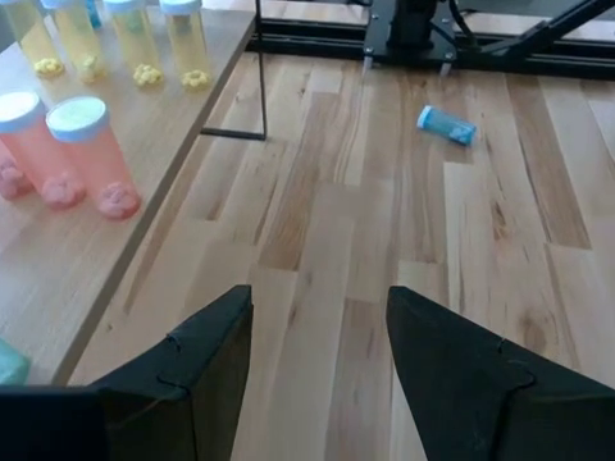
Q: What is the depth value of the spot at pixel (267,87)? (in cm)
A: Maybe 56.4 centimeters.
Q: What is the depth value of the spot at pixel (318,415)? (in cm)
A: Maybe 29.8 centimeters.
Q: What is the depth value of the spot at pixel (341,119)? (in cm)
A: Maybe 51.7 centimeters.
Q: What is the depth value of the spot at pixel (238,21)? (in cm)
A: Maybe 37.1 centimeters.
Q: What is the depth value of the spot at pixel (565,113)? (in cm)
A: Maybe 52.7 centimeters.
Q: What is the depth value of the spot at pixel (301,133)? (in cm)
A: Maybe 50.1 centimeters.
